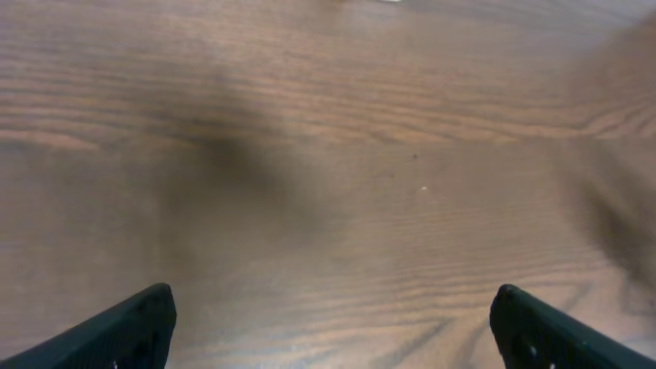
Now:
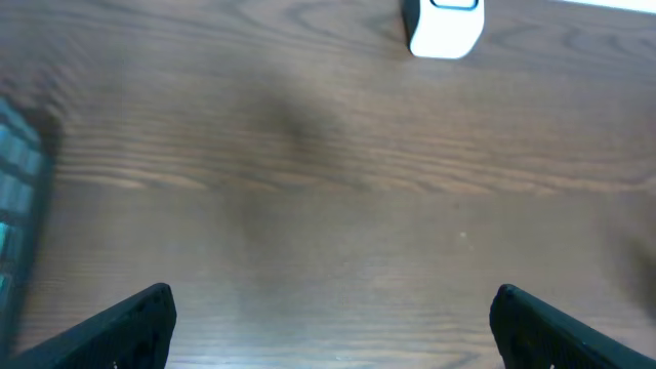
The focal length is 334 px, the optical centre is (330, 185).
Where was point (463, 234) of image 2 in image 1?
[425, 187]
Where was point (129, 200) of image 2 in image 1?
out of view
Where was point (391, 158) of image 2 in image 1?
[337, 106]
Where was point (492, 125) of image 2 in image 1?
[444, 71]
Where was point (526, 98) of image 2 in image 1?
[474, 44]
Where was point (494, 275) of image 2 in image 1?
[462, 229]
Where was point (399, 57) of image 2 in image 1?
out of view
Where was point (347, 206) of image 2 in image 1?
[290, 162]
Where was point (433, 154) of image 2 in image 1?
[384, 101]
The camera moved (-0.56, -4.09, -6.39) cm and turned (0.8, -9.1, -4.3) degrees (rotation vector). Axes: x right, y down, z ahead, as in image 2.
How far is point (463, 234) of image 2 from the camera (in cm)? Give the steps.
In image 1: (425, 187)
Lens distortion: small
Without the rotation = (425, 187) rotated by (-0.8, 9.1, 4.3) degrees = (485, 202)
Disparity in y = 202 − 234 = -32 px
Pixels from centre = 202 − 185 = 17 px
Depth = (focal length × move down − pixels from centre × move ahead) / disparity = (334 × (-4.09) − 17 × (-6.39)) / (-32) = (-1366.06 − (-108.63)) / (-32) = -1257.43 / (-32) = 39.3 cm
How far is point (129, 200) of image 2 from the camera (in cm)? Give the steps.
In image 1: out of view, so can't triangulate
Estimated depth ≈ 33.3 cm
